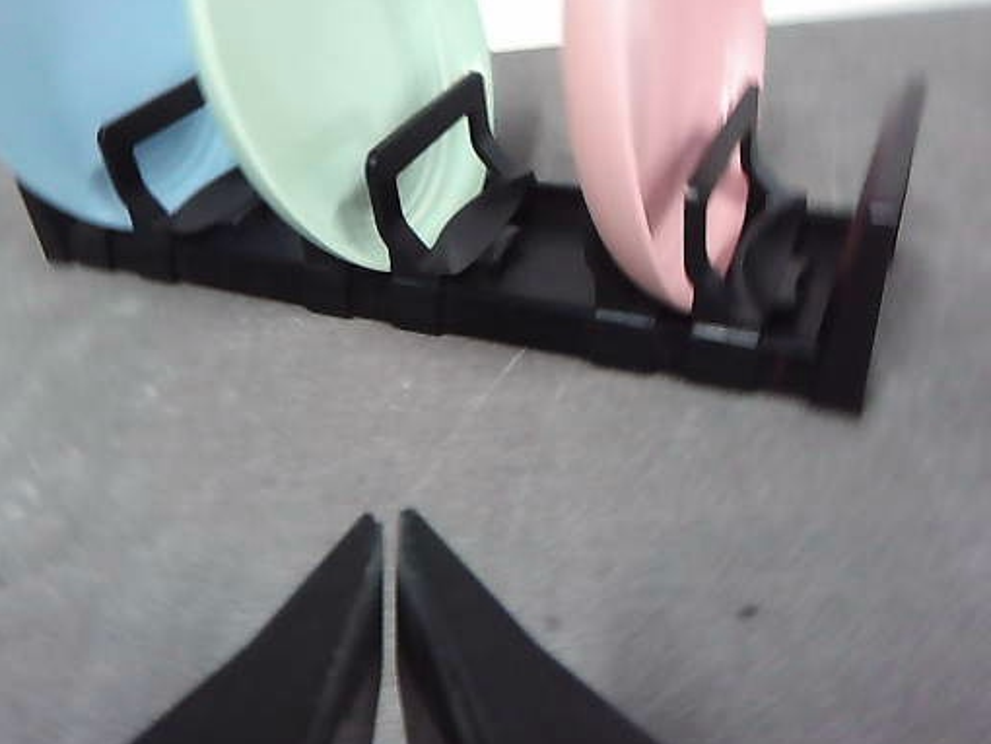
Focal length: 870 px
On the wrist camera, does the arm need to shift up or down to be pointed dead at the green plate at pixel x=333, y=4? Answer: Up
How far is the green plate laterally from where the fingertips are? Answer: Left by 23 millimetres
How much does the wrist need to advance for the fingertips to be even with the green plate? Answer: 317 millimetres
